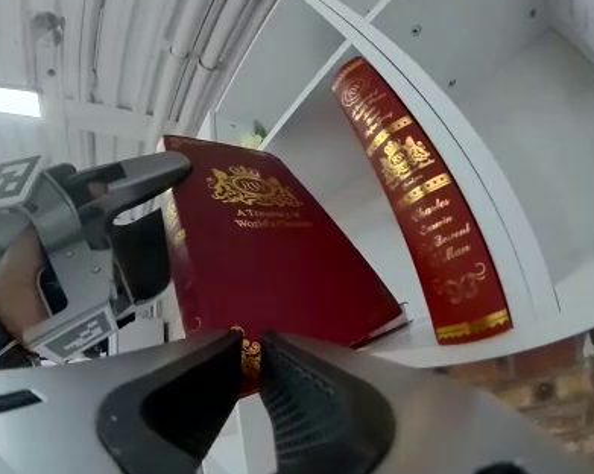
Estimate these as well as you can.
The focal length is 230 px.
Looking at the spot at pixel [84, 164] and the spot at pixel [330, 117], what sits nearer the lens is the spot at pixel [330, 117].
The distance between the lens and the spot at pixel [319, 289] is 15.8 centimeters.
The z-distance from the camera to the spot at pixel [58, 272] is 9.2 centimeters.
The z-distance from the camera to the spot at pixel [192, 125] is 125.2 centimeters.
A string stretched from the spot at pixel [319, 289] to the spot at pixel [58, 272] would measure 17.0 centimeters.
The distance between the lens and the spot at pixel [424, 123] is 16.3 centimeters.
